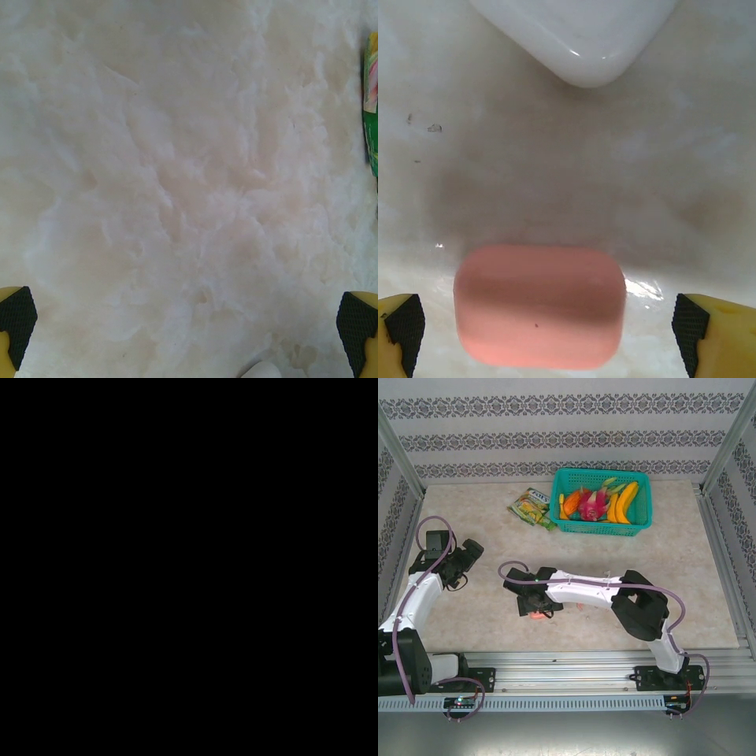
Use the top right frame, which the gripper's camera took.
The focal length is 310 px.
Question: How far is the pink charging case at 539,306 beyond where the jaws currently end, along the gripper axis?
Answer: 6 mm

